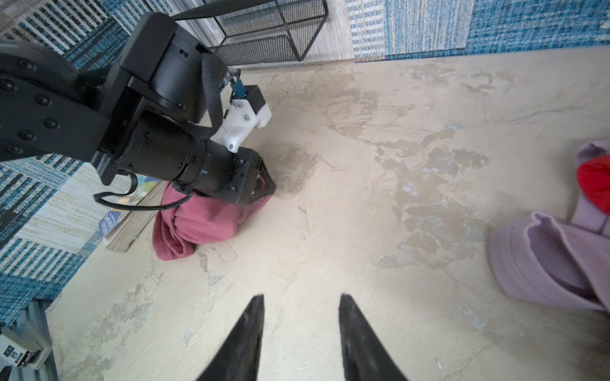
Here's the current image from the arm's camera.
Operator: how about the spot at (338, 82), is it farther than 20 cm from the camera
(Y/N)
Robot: Y
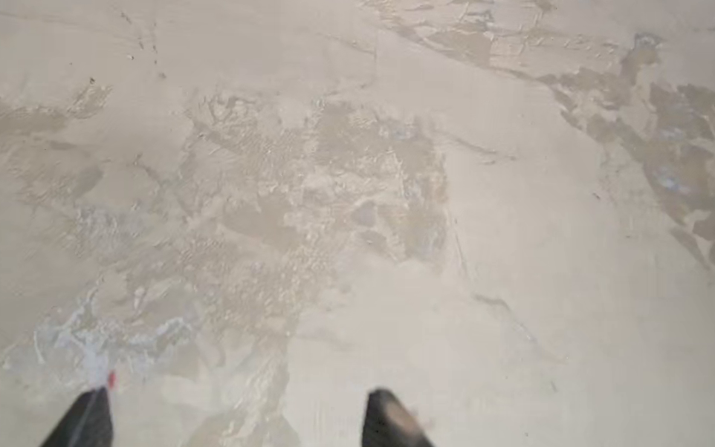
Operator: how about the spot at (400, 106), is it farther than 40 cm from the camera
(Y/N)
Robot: N
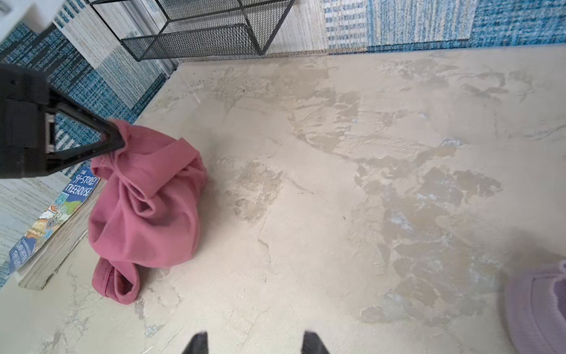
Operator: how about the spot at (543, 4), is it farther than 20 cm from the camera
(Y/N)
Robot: Y
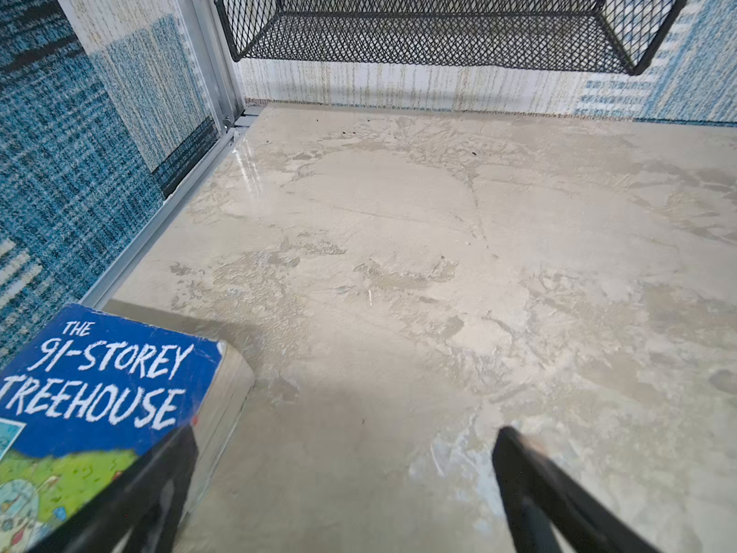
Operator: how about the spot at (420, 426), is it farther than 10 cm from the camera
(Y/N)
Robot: Y
